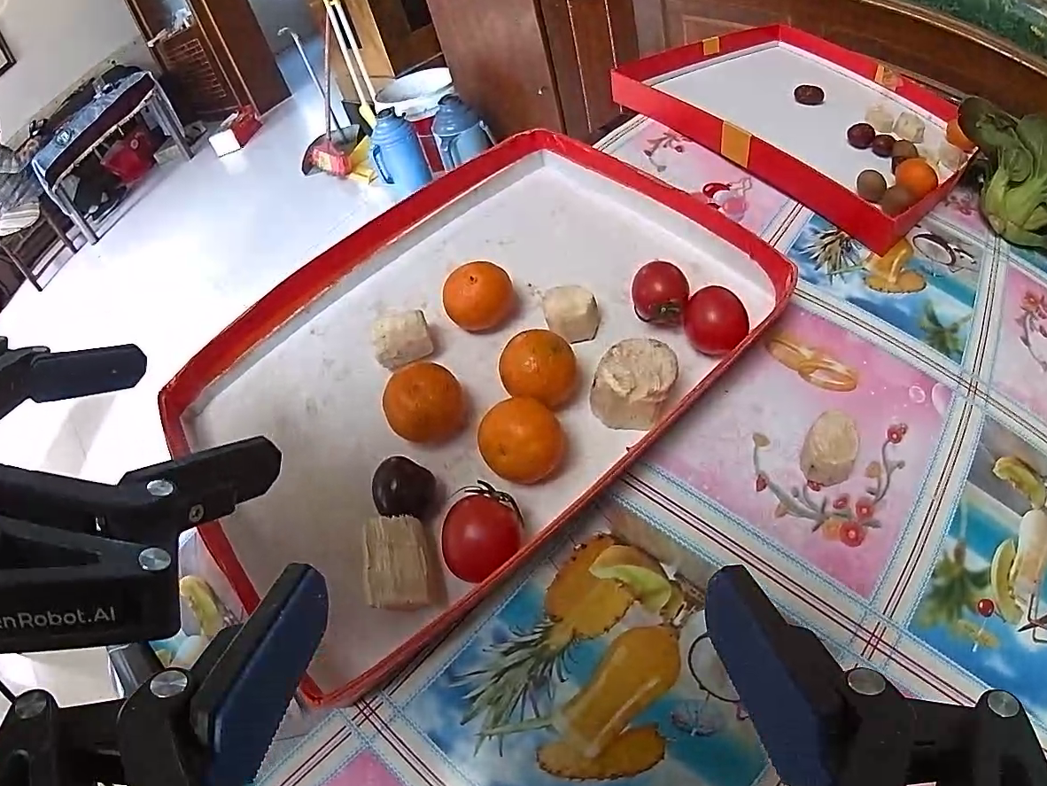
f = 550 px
**Question:** For reaching the beige chunk near (633, 377), does the red-rimmed white tray near (540, 206) go up or down in the picture?
**Answer:** down

**Question:** Is the beige chunk near (633, 377) narrow enough for the fingers, given they open to 10 millimeters?
**Answer:** No

**Question:** Is the beige chunk near (633, 377) at a larger or smaller distance from the camera than the red-rimmed white tray near (540, 206)? Say farther or closer.
**Answer:** closer

